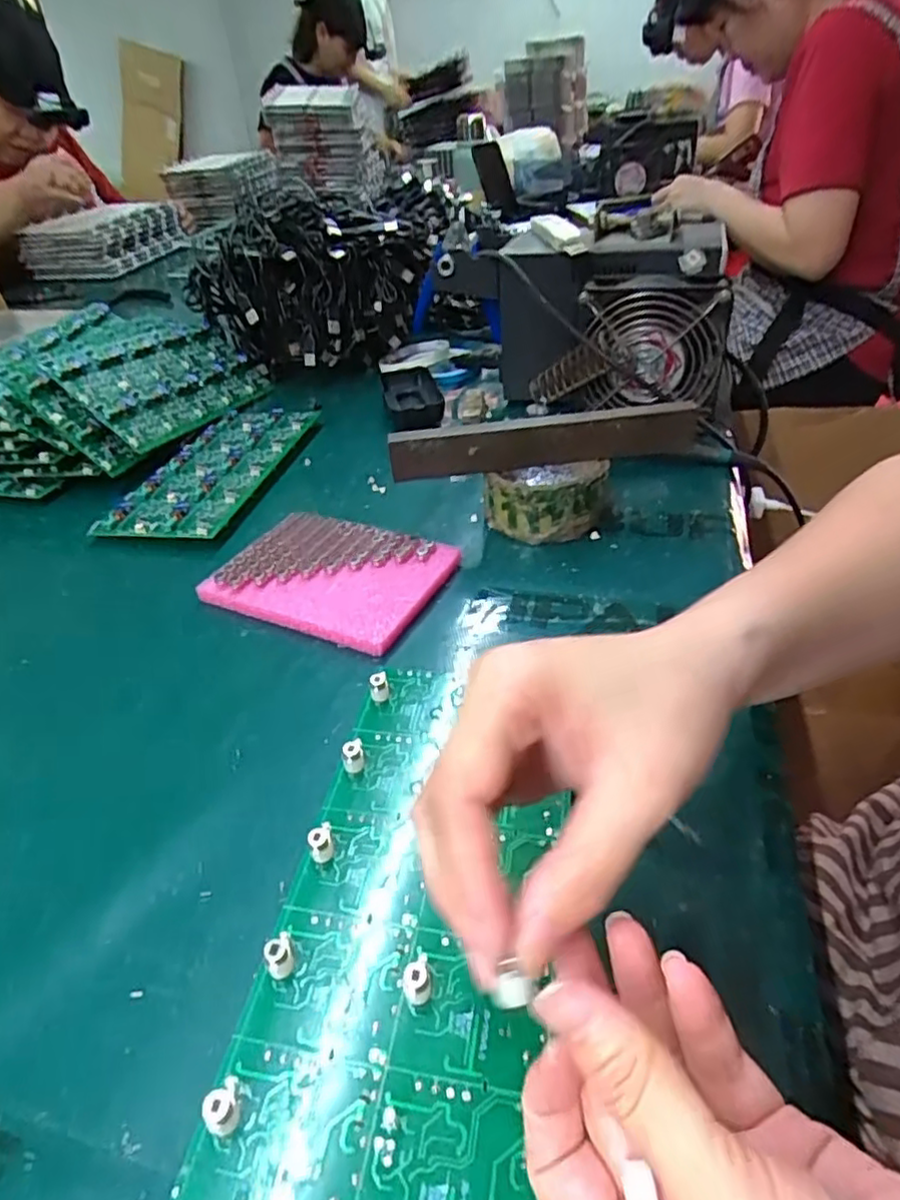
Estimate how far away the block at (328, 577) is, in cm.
44.3
